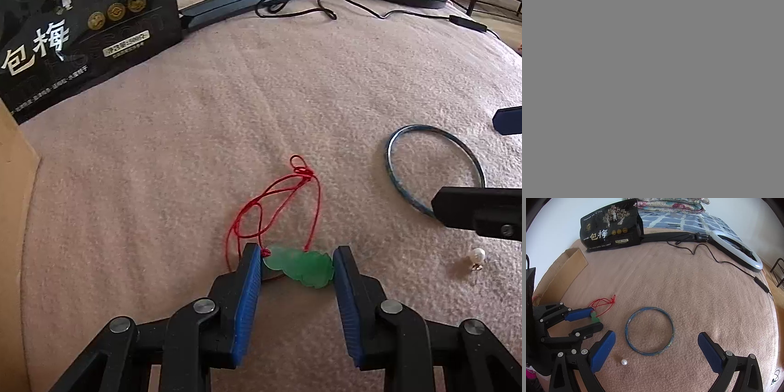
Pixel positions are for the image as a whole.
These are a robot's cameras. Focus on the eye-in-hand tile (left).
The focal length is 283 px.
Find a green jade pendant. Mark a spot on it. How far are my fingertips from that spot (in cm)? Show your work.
Where the fingertips would meet: pixel (293, 254), depth ≈ 13.1 cm
Green jade pendant: pixel (301, 265), depth ≈ 11.6 cm
Forward = object depth − fingertip depth = 11.6 − 13.1 = -1.5 cm
Right of the fingertips ≈ 0.3 cm
Down from the fingertips ≈ 0.1 cm
Distance = √(forward² + right² + down²) = √((-1.5)² + 0.3² + 0.1²) = 1.5 cm
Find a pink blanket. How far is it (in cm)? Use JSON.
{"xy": [247, 111], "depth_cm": 17.3}
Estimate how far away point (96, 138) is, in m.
0.16
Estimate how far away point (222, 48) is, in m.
0.22
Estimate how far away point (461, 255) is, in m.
0.12
